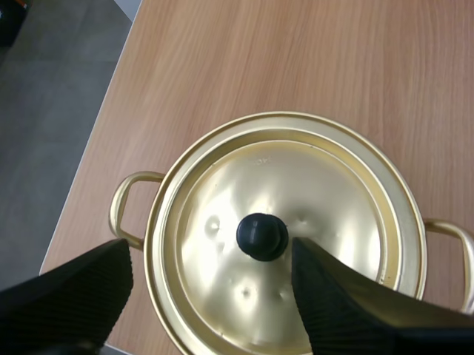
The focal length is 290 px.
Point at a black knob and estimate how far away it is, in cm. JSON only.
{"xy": [261, 237], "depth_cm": 14.8}
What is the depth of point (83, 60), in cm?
149.9
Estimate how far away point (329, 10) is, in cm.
30.0
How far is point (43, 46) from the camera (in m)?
1.619
